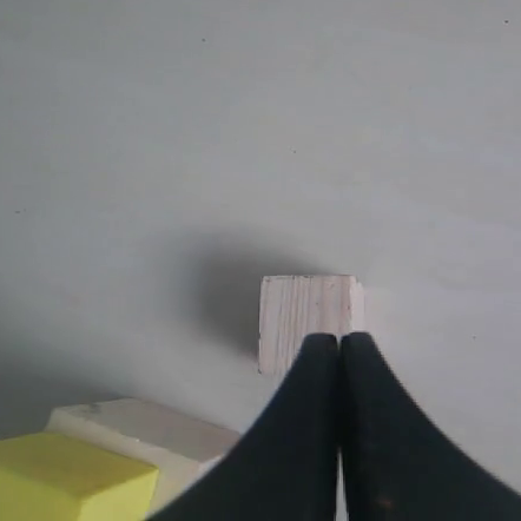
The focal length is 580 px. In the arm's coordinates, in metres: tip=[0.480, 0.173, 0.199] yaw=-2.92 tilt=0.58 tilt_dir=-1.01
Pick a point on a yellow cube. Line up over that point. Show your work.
Yellow cube: pixel (46, 476)
Spot straight below the gripper: (407, 344)
Gap right in the picture ≈ -0.132 m
Gap up in the picture ≈ -0.049 m
Picture right, in the arm's axes = (cos(yaw), sin(yaw)) = (cos(-2.92), sin(-2.92)) = (-0.976, -0.220)
Picture up, in the arm's axes = (-sin(yaw), cos(yaw)) = (0.220, -0.976)
Move = gap right * picture right + gap up * picture up = -0.132 * (-0.976, -0.220) + (-0.049) * (0.220, -0.976) = (0.118, 0.077) m
Goal = tip + move = (0.480, 0.173) + (0.118, 0.077) = (0.598, 0.250) m
Distance to move = sqrt(0.118^2 + 0.077^2) = 0.141 m
Already lined up (within 0.02 m)? 0.141 >= 0.02, so no
